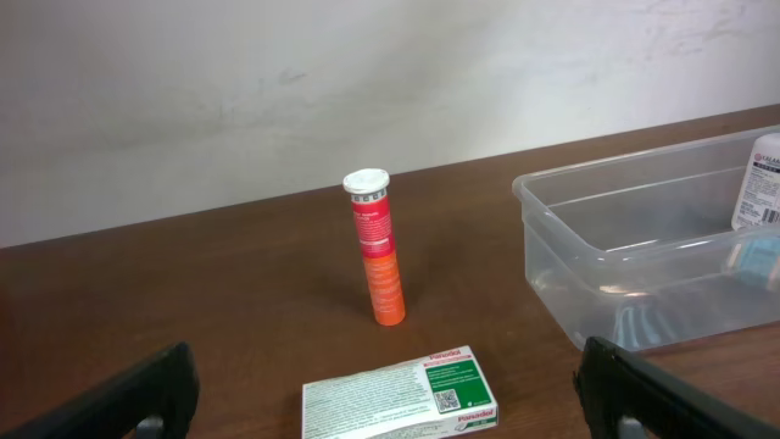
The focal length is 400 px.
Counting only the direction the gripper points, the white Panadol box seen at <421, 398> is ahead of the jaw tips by 4 inches.
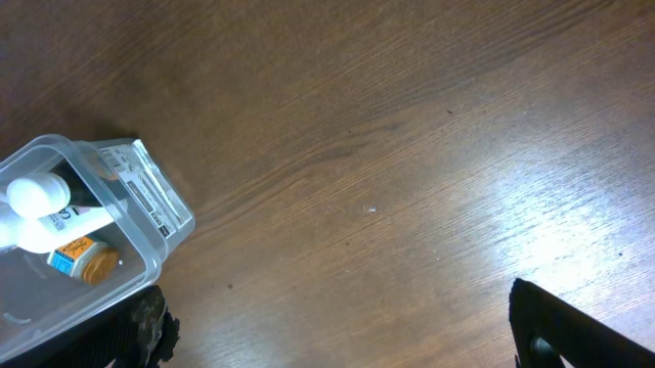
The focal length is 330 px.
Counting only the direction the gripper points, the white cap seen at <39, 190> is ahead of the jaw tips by 5 inches.
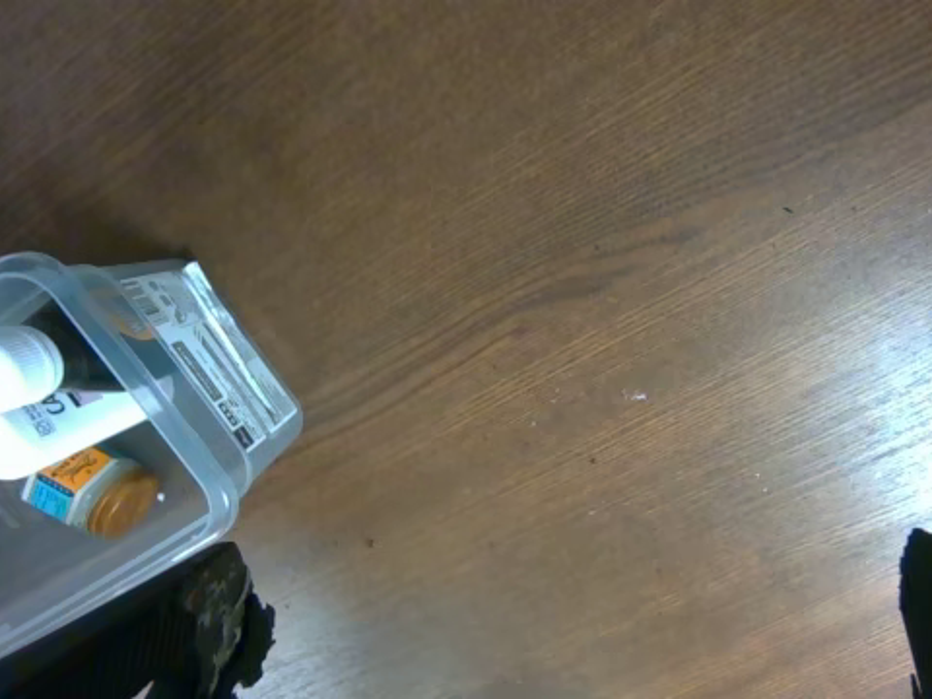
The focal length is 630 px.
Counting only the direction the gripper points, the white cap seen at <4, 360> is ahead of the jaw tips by 5 inches.
